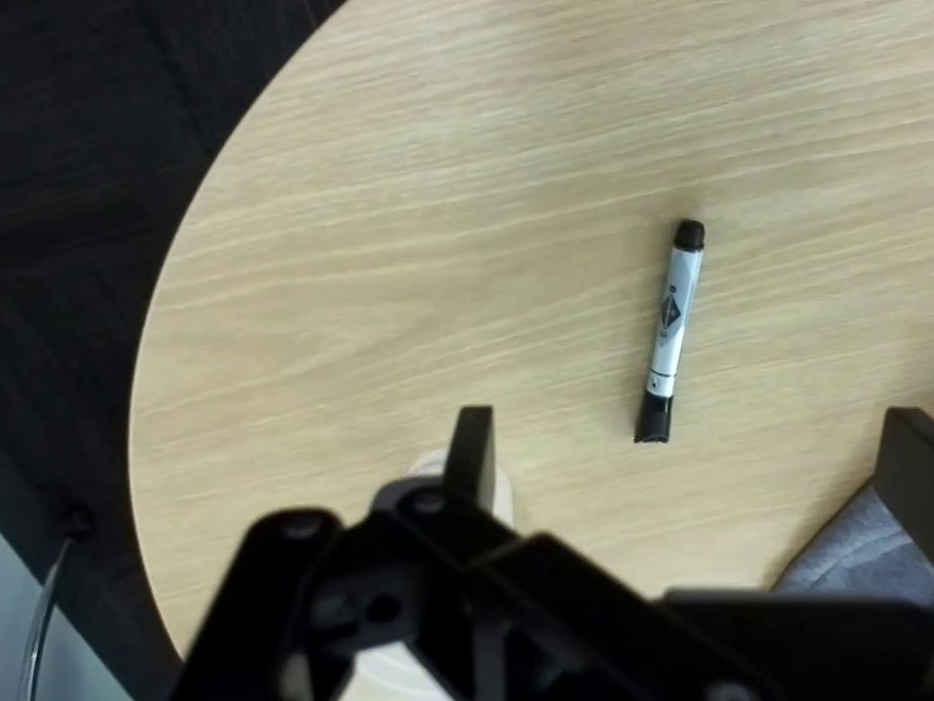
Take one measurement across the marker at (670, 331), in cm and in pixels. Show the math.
Real size ≈ 12.8 cm
Edge pixels: (651, 441), (691, 220)
Apparent size = sqrt((691 - 651)^2 + (441 - 220)^2) = 225 px
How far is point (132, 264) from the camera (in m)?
1.165
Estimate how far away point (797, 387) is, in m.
0.417
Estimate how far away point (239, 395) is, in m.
0.423
